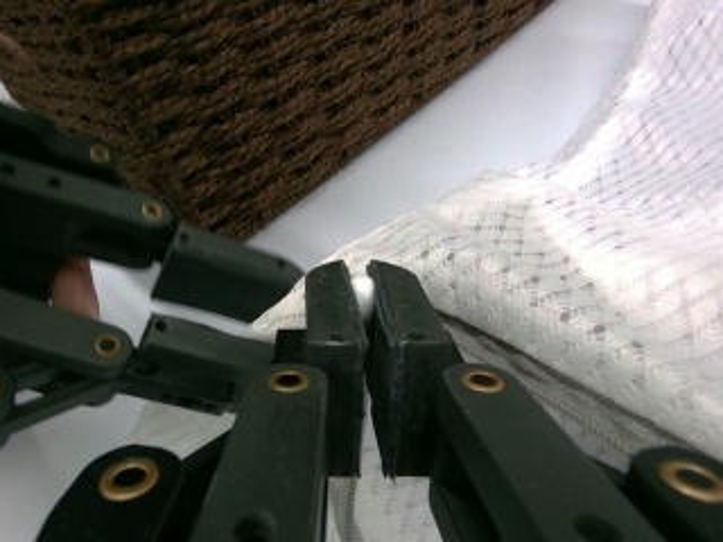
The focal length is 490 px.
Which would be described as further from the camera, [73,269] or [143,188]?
[143,188]

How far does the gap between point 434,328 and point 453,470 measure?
0.021m

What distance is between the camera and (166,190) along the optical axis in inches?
7.13

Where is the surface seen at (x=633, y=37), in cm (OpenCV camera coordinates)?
(14.3, -12.4, 27.2)

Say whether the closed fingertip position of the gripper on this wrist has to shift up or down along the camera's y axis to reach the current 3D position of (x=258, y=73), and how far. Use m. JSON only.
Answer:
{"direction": "up", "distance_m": 0.079}

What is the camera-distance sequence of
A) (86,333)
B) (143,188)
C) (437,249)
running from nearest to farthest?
(86,333), (437,249), (143,188)

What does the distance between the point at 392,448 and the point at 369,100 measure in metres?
0.179

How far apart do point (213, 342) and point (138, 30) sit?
9.8cm

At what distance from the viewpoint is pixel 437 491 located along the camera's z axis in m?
0.072

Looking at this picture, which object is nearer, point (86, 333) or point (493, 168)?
point (86, 333)

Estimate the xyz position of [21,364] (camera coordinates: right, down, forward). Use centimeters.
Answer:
(-6.6, 1.8, 8.9)

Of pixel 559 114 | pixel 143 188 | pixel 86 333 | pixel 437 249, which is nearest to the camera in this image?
pixel 86 333

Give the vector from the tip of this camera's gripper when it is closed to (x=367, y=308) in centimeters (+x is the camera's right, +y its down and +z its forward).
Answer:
(0.3, 0.0, -2.1)

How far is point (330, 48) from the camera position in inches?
7.62

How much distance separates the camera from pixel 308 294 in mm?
86

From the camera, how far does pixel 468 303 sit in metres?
0.108

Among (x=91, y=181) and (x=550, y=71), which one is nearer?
(x=91, y=181)

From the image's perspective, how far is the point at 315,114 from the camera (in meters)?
0.203

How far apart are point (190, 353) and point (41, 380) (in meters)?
0.030

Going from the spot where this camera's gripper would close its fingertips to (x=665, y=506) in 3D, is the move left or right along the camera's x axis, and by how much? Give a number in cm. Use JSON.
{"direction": "right", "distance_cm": 3.4}

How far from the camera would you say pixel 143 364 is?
0.345ft

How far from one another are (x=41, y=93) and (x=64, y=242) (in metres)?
0.173

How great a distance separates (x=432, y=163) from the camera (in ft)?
0.762

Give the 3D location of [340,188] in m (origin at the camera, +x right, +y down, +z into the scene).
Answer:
(-0.010, -0.038, 0.229)

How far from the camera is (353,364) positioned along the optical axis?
7.4 centimetres

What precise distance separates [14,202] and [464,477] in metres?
0.108

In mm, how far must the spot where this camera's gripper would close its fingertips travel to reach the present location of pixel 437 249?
22
